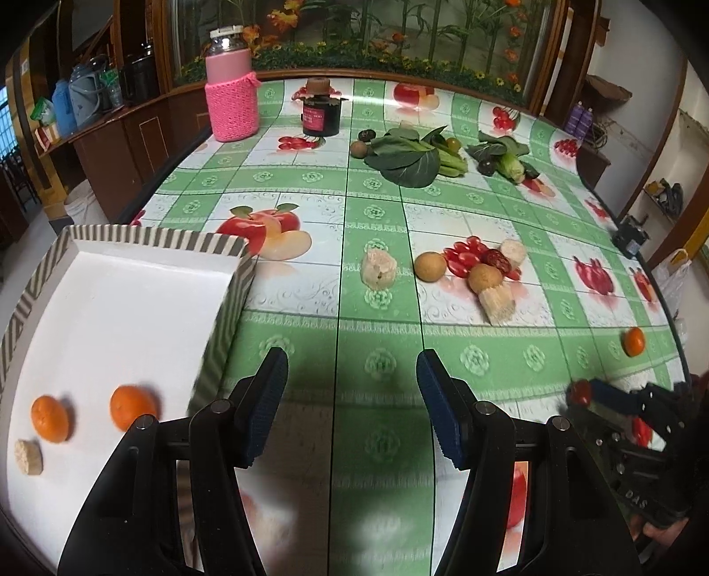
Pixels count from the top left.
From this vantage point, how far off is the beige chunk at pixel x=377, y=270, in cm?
It's roughly 19.1cm from the lens.
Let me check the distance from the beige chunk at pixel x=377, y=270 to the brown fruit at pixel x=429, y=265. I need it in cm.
Somewhere around 4.2cm.
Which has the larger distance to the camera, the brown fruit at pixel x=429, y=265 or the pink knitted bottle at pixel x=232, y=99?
The pink knitted bottle is further away.
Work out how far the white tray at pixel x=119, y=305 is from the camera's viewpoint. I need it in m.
Its depth is about 0.160m.
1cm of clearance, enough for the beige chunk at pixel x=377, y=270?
Nope
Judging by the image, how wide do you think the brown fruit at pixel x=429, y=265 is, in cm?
The brown fruit at pixel x=429, y=265: about 2.5cm.
